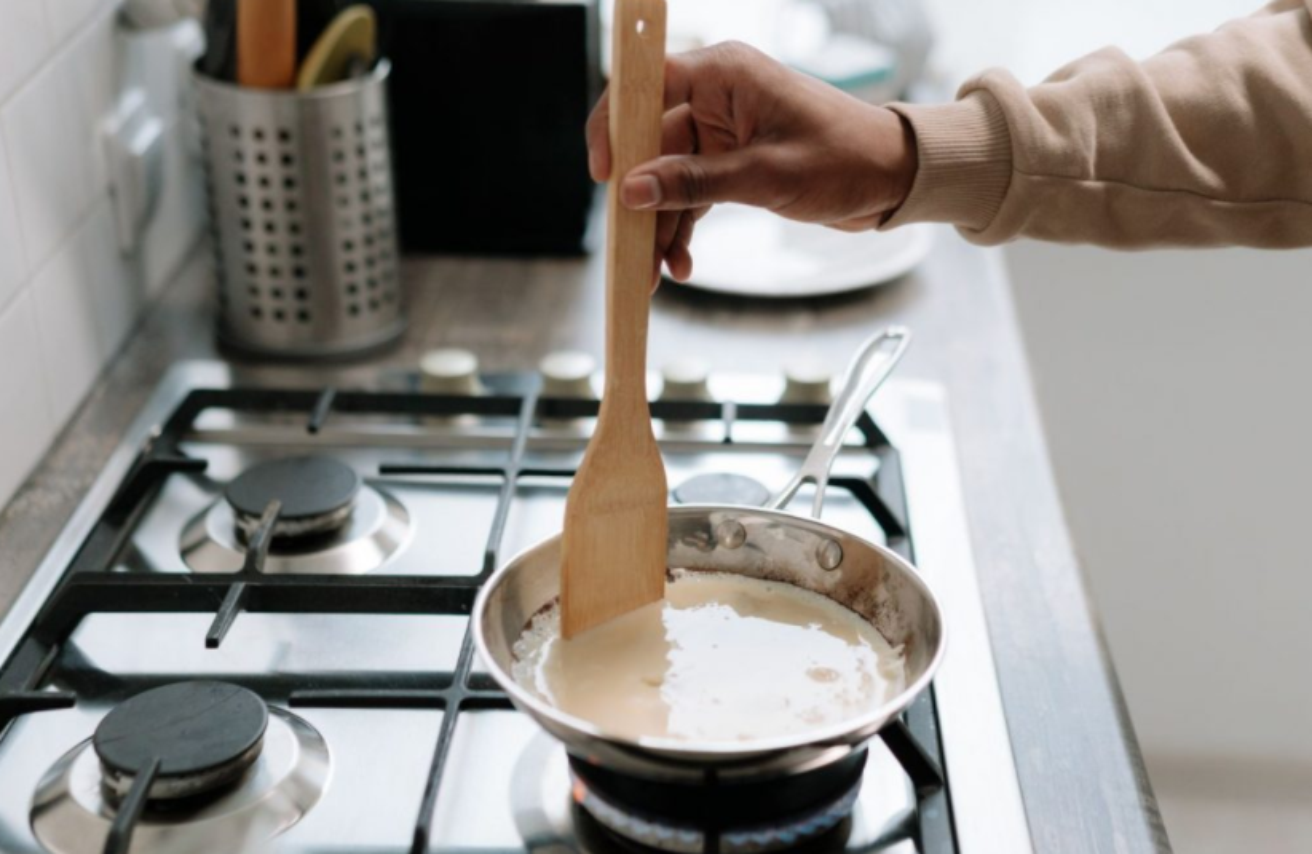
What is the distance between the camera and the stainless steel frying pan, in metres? 1.06
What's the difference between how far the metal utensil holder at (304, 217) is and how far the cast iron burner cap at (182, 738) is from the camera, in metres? 0.37
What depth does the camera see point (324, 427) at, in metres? 1.29
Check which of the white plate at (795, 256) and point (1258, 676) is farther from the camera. point (1258, 676)
